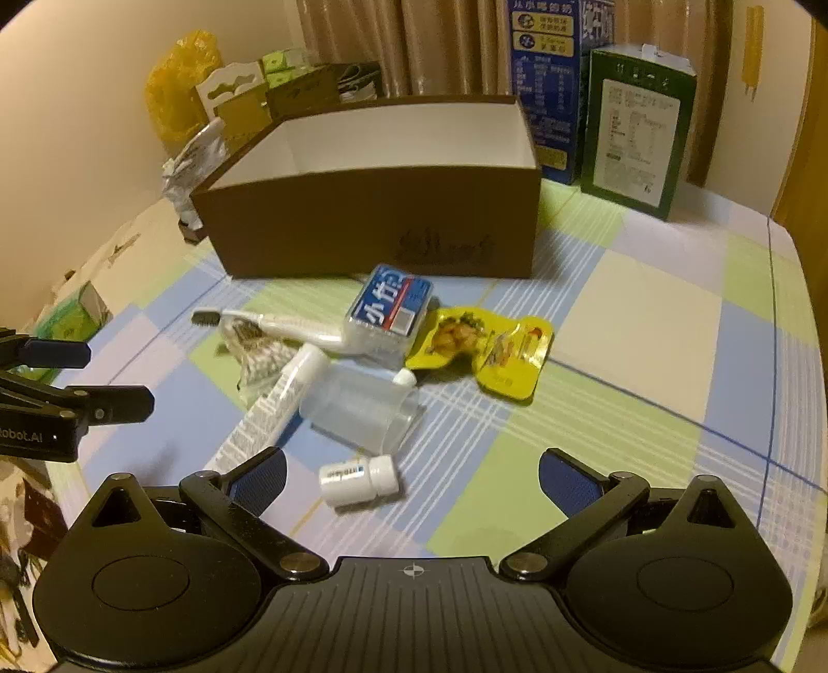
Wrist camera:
Q1. What length does the small white bottle have? I need it in cm.
A1. 4.9

Q2. What distance is the blue floss box from the camera at? I need it in cm.
A2. 29.3

